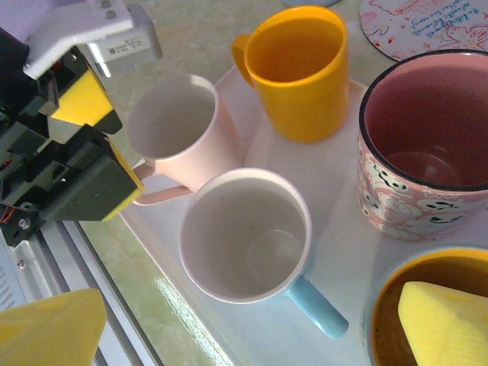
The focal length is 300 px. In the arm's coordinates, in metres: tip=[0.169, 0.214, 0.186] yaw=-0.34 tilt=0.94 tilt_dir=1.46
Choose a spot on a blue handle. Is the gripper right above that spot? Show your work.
Blue handle: at (319, 308)
Going straight down, the gripper lands at: (296, 313)
Error right in the picture ≈ 0.013 m
Error up in the picture ≈ 0.002 m
Picture right, in the arm's axes = (cos(yaw), sin(yaw)) = (cos(-0.34), sin(-0.34)) = (0.943, -0.333)
Picture up, in the arm's axes = (-sin(yaw), cos(yaw)) = (0.333, 0.943)
Move = error right × picture right + error up × picture up = 0.013 × (0.943, -0.333) + 0.002 × (0.333, 0.943) = (0.013, -0.002) m
Target = tip + move = (0.169, 0.214) + (0.013, -0.002) = (0.182, 0.212) m
Distance to move = √(0.013² + (-0.002)²) = 0.013 m
Lined up (within 0.02 m)? 0.013 < 0.02, so yes
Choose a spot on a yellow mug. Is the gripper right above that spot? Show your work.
Yellow mug: at (301, 72)
Going straight down, the gripper lands at: (296, 313)
Error right in the picture ≈ 0.017 m
Error up in the picture ≈ 0.230 m
Picture right, in the arm's axes = (cos(yaw), sin(yaw)) = (cos(-0.34), sin(-0.34)) = (0.943, -0.333)
Picture up, in the arm's axes = (-sin(yaw), cos(yaw)) = (0.333, 0.943)
Move = error right × picture right + error up × picture up = 0.017 × (0.943, -0.333) + 0.230 × (0.333, 0.943) = (0.093, 0.211) m
Target = tip + move = (0.169, 0.214) + (0.093, 0.211) = (0.262, 0.425) m
Distance to move = √(0.093² + 0.211²) = 0.231 m
Lined up (within 0.02 m)? 0.231 ≥ 0.02, so no
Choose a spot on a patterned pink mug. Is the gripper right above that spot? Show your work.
Patterned pink mug: at (427, 152)
Going straight down, the gripper lands at: (296, 313)
Error right in the picture ≈ 0.111 m
Error up in the picture ≈ 0.125 m
Picture right, in the arm's axes = (cos(yaw), sin(yaw)) = (cos(-0.34), sin(-0.34)) = (0.943, -0.333)
Picture up, in the arm's axes = (-sin(yaw), cos(yaw)) = (0.333, 0.943)
Move = error right × picture right + error up × picture up = 0.111 × (0.943, -0.333) + 0.125 × (0.333, 0.943) = (0.146, 0.081) m
Target = tip + move = (0.169, 0.214) + (0.146, 0.081) = (0.315, 0.295) m
Distance to move = √(0.146² + 0.081²) = 0.167 m
Lined up (within 0.02 m)? 0.167 ≥ 0.02, so no
